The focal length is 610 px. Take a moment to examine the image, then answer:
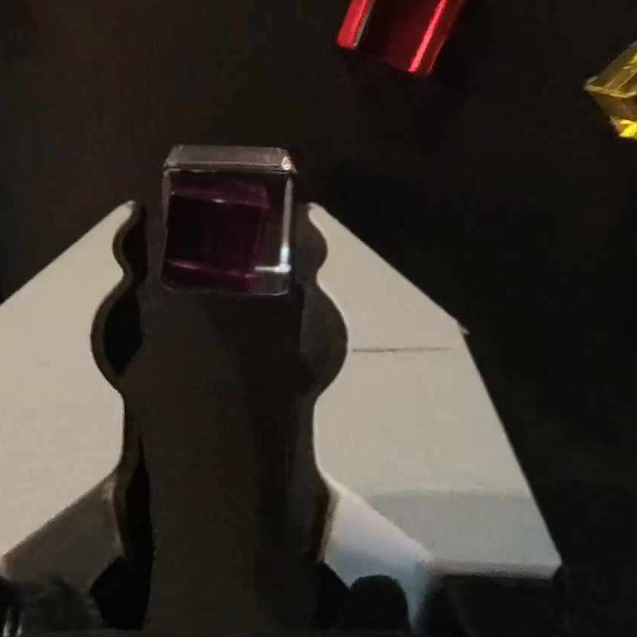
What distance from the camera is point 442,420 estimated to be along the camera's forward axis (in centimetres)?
8.4

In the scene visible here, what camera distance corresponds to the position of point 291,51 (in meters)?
0.190

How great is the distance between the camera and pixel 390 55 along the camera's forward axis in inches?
7.21

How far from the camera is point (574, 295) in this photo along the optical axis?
244mm

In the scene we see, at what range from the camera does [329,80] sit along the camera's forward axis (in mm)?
196

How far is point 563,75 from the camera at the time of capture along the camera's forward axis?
20.7 cm

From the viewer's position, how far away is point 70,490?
0.225ft

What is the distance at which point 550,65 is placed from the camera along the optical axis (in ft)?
0.673

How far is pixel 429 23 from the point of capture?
0.179 meters

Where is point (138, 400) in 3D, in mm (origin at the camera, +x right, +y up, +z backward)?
(-75, -33, -244)
